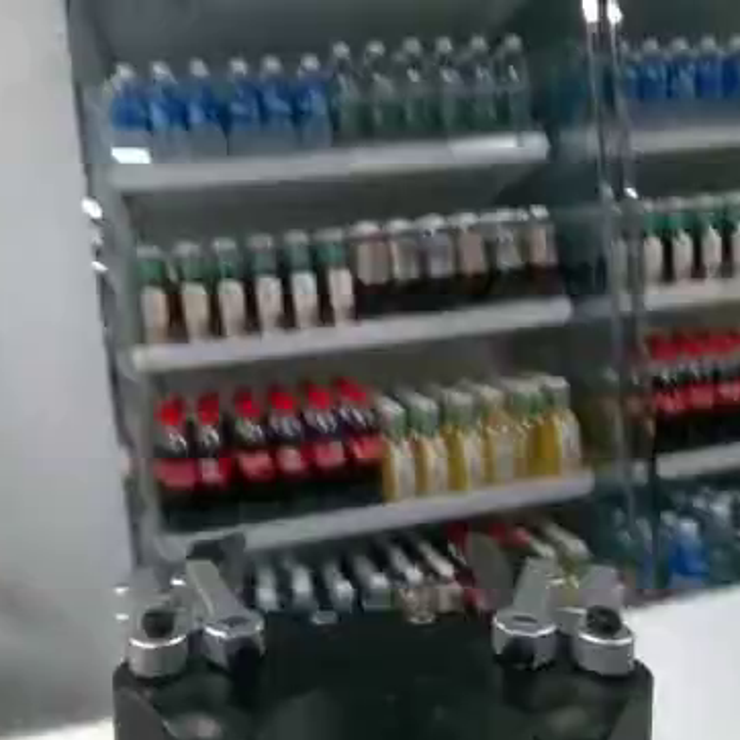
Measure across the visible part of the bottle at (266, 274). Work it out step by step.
True size ~ 19.3 cm
Endpoints: (265, 233), (268, 331)
Size in pixels = sqrt((268 - 265)**2 + (331 - 233)**2) = 98 px
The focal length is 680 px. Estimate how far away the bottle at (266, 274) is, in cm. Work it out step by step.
Distance = focal length * true size / size in pixels = 680 * 19.3 / 98 = 133.9 cm
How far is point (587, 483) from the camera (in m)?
1.402
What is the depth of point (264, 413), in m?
1.345
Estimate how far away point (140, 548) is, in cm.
115.5
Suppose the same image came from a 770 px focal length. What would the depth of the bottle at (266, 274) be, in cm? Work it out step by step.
Distance = focal length * true size / size in pixels = 770 * 19.3 / 98 = 151.6 cm
